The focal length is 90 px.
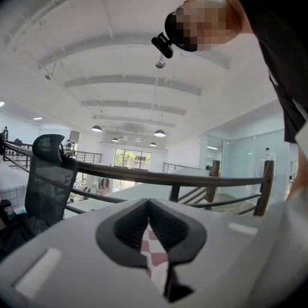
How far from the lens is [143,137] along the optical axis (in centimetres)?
686.2

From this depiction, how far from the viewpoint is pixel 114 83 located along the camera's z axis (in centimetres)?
257.9

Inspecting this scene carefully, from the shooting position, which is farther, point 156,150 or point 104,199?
point 156,150

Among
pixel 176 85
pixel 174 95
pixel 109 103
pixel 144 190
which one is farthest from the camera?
pixel 109 103

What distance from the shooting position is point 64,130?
161.21 inches

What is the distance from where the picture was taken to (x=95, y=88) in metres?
2.787

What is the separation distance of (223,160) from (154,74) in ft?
13.845

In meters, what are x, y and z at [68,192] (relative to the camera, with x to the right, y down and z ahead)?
(-0.439, 0.205, 0.332)

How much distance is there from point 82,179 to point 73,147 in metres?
3.866

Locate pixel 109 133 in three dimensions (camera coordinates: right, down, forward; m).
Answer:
(-3.478, -1.612, 6.582)

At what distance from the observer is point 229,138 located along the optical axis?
10.870 feet

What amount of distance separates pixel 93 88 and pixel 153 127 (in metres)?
4.173

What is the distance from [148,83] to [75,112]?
152.35 inches

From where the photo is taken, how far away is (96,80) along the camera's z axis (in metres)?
2.342

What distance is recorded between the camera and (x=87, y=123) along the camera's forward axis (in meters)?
4.510

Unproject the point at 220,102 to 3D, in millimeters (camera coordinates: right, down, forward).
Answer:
(1870, -1400, 2024)

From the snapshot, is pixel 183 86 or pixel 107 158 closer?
pixel 183 86

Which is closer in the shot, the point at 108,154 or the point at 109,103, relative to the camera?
the point at 109,103

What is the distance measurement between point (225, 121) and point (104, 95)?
4.617 meters

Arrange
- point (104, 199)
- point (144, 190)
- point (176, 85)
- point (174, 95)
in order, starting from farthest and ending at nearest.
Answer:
point (174, 95) → point (176, 85) → point (144, 190) → point (104, 199)

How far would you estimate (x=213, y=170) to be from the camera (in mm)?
2155

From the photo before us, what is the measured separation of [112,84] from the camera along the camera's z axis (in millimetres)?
2635

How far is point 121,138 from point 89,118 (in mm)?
2745
